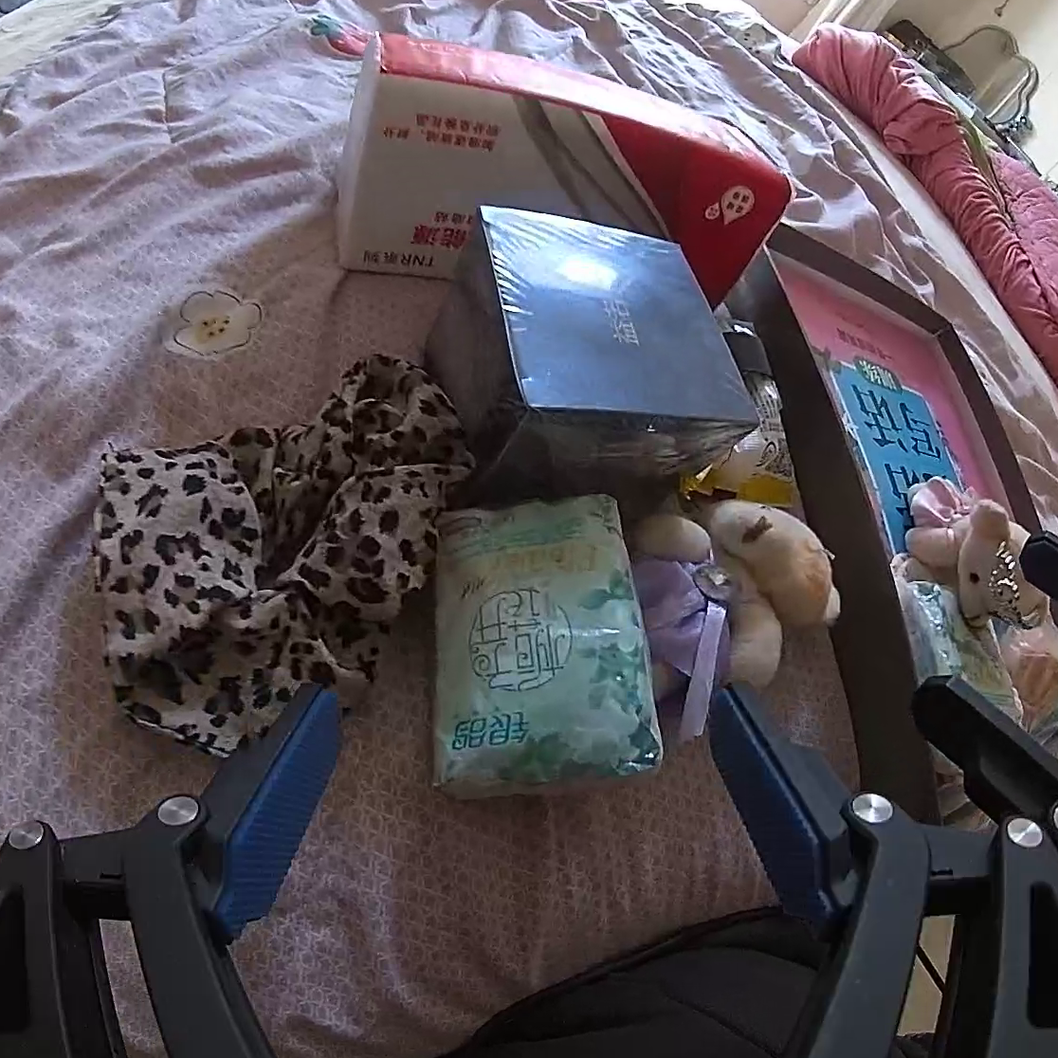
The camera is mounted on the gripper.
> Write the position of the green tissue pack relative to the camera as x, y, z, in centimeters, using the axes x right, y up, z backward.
[0.4, -2.4, -12.7]
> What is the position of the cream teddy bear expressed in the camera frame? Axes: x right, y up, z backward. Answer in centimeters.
[7.6, -1.2, -16.9]
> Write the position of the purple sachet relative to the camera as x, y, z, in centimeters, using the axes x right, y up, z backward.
[4.1, -2.4, -15.7]
